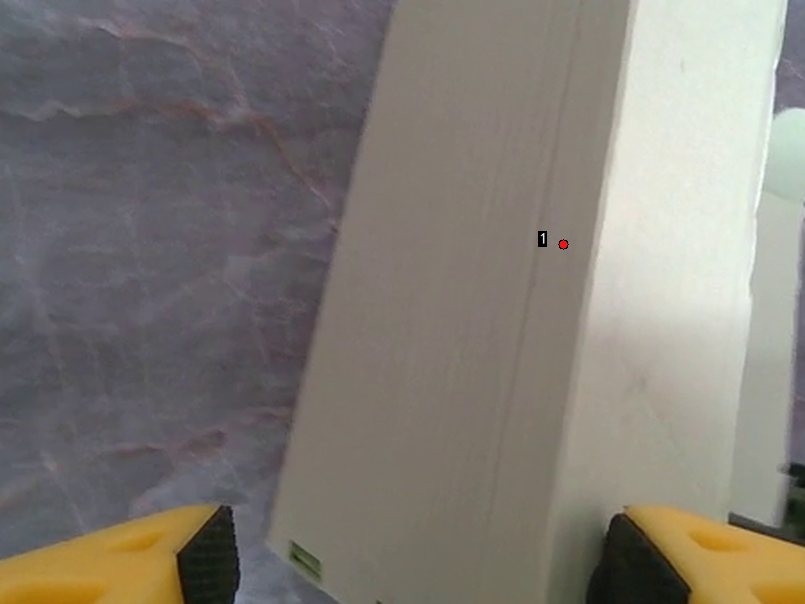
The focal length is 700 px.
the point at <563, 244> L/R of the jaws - right
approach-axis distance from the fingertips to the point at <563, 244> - 2.4 centimeters
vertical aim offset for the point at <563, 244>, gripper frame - up 3.3 centimeters
